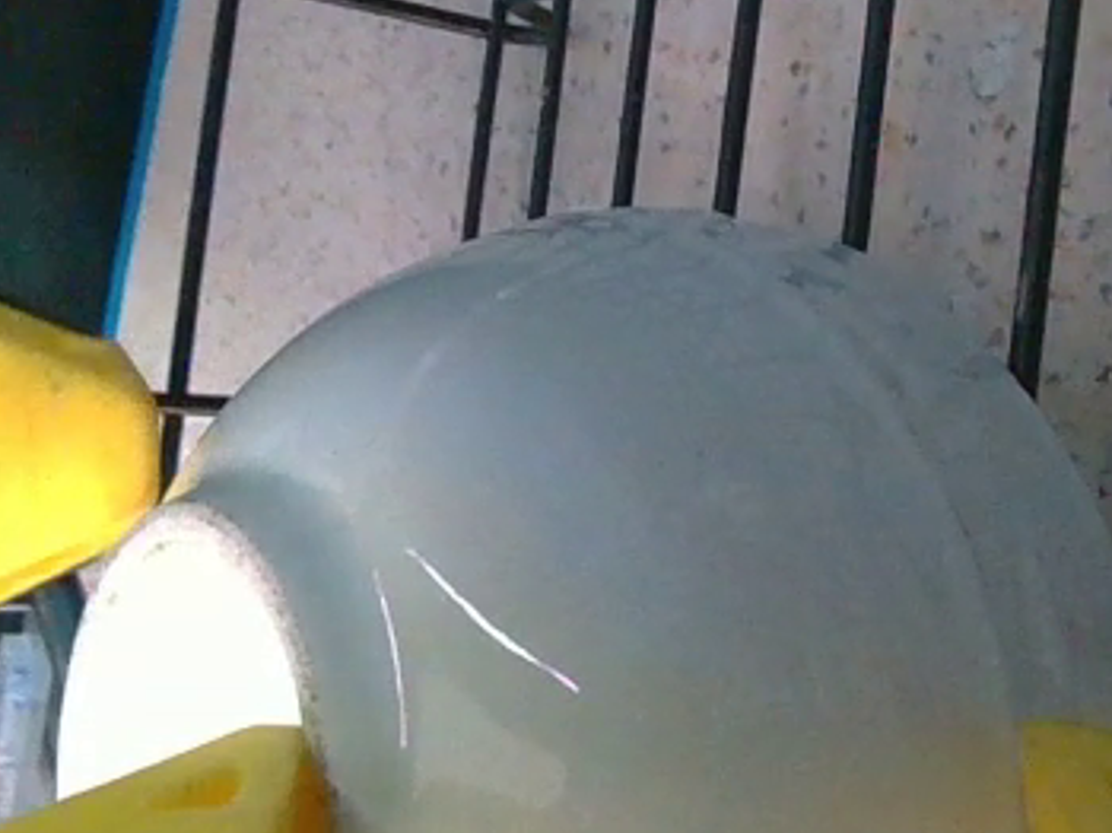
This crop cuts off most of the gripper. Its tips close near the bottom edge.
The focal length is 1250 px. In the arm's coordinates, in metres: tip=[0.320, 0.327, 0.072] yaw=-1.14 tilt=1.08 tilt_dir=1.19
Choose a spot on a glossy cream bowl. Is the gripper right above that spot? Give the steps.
Glossy cream bowl: at (659, 561)
Spot straight below the gripper: (677, 796)
Error right in the image ≈ 0.008 m
Error up in the image ≈ 0.016 m
Image right, in the arm's axes = (cos(yaw), sin(yaw)) = (cos(-1.14), sin(-1.14)) = (0.418, -0.909)
Image up, in the arm's axes = (-sin(yaw), cos(yaw)) = (0.909, 0.418)
Move = error right × image right + error up × image up = 0.008 × (0.418, -0.909) + 0.016 × (0.909, 0.418) = (0.018, -0.001) m
New position = tip + move = (0.320, 0.327) + (0.018, -0.001) = (0.338, 0.326) m
Distance to move = √(0.018² + (-0.001)²) = 0.018 m
Lined up (within 0.02 m)? 0.018 < 0.02, so yes
